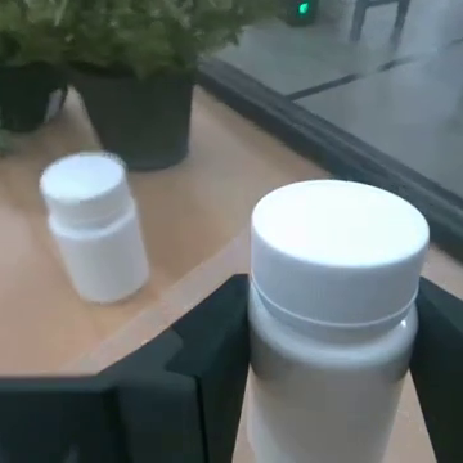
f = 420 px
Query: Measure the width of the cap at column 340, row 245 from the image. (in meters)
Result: 0.032m
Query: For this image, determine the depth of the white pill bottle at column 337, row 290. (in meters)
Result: 0.075m
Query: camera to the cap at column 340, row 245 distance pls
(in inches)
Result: 3.1in
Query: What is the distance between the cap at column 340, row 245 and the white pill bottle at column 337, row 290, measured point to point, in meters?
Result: 0.008m
